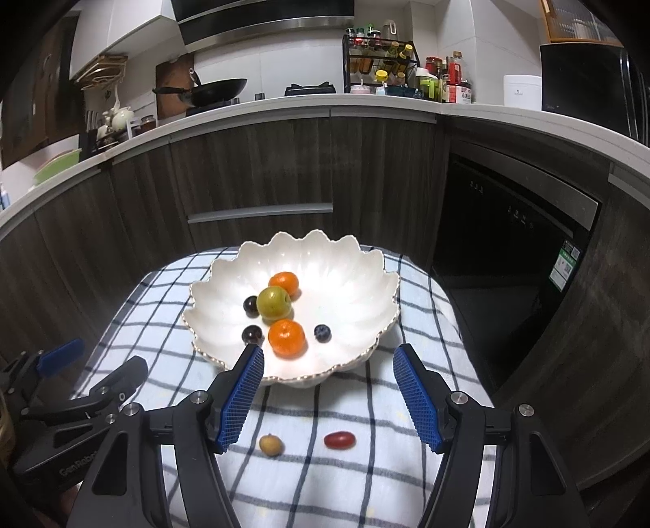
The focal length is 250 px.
how far away is the spot at pixel [406, 180] from the scalloped white ceramic bowl at [358, 293]
=> 621 mm
Kindly provide the distance between the spot at pixel [293, 219] and the spot at pixel [288, 211].
=> 38 mm
Is the spot at pixel [439, 329] nearer than 240 mm to the camera or not? True or false?
=> False
